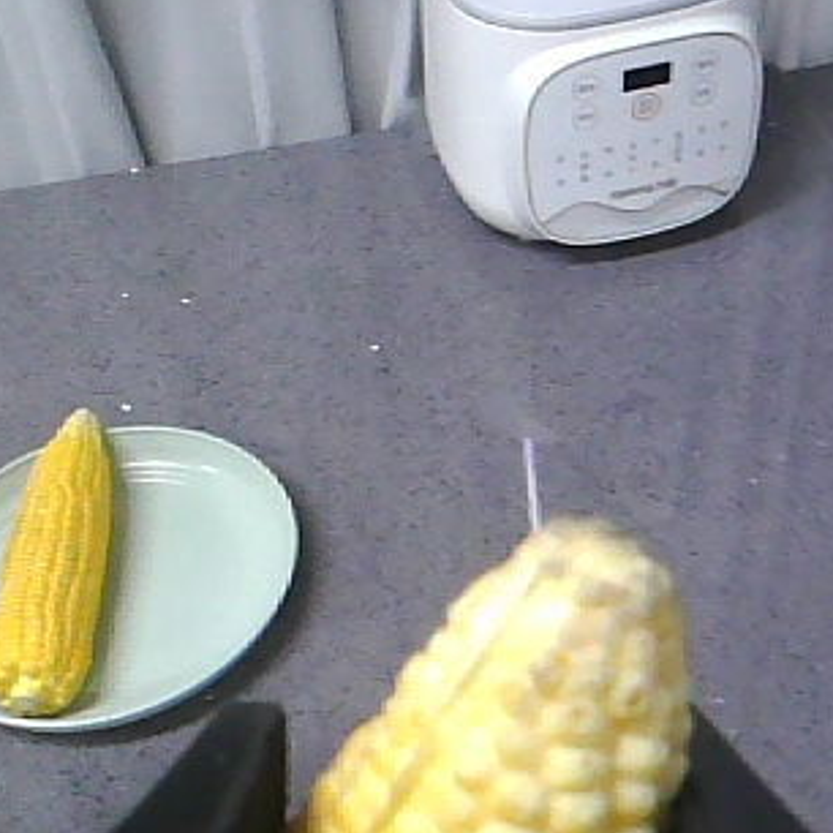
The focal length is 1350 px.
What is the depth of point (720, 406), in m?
0.76
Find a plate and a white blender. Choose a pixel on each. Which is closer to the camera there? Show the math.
Plate: pixel (213, 573), depth ≈ 69.2 cm
White blender: pixel (594, 47), depth ≈ 76.8 cm
Comparison: 69.2 < 76.8
Answer: plate
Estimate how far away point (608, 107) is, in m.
0.79
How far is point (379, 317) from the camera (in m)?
0.84
